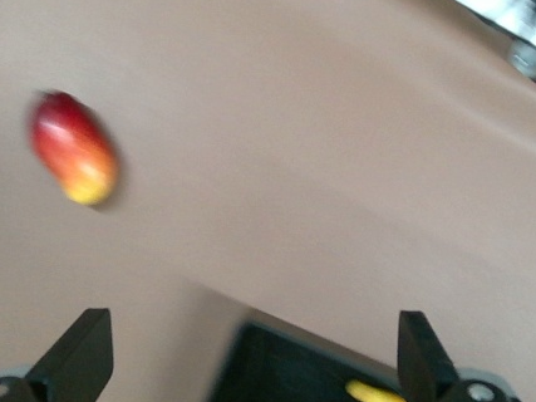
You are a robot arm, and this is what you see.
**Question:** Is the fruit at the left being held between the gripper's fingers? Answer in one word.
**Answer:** No

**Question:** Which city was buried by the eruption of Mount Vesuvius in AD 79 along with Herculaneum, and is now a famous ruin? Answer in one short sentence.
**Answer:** The city was Pompeii.

**Question:** Could you tell me whether the mango at 75,147 would fit into a gap 30 millimeters wide? Answer yes or no.
**Answer:** no

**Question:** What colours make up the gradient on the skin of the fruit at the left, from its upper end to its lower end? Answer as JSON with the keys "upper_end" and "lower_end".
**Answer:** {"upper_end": "red", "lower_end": "yellow"}

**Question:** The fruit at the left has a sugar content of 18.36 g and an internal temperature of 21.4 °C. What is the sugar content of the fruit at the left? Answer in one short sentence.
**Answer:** The fruit's sugar content is 18.36 g.

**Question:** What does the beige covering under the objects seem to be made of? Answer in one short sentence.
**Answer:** It seems to be made of cloth.

